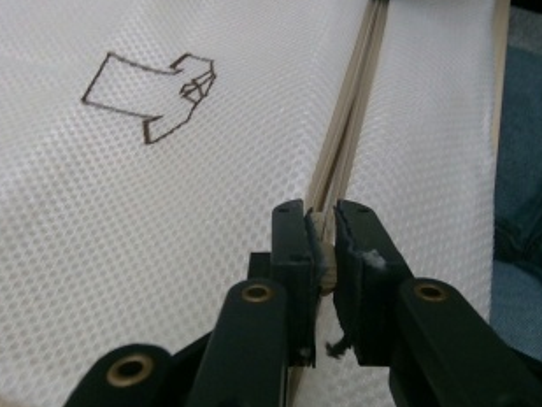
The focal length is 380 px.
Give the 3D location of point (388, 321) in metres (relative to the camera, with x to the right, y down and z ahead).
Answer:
(0.024, 0.024, 0.076)

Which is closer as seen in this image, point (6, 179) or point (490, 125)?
point (6, 179)

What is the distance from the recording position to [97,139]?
0.182 m

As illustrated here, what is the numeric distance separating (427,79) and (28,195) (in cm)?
20.8

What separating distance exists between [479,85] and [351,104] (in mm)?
80

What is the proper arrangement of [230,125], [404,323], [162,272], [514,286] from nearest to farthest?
[404,323]
[162,272]
[230,125]
[514,286]

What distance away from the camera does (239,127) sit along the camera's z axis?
0.629ft

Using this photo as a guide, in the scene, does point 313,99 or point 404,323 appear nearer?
point 404,323

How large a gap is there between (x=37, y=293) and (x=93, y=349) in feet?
0.105

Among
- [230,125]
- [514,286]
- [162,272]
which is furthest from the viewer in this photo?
[514,286]

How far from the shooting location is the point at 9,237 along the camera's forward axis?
158 mm

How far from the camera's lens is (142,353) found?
0.061 metres

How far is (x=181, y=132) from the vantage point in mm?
188

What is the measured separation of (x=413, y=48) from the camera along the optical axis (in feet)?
0.724

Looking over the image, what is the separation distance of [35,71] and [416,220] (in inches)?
7.99

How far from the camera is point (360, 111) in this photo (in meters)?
0.200

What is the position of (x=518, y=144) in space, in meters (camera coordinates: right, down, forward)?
(0.189, -0.045, 0.280)

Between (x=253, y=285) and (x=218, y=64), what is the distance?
6.61 inches

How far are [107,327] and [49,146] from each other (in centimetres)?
8.9

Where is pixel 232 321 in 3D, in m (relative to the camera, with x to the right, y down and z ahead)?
(-0.006, 0.020, 0.064)

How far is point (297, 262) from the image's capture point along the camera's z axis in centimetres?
7.7

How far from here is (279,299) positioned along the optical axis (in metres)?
0.069

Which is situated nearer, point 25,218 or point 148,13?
point 25,218
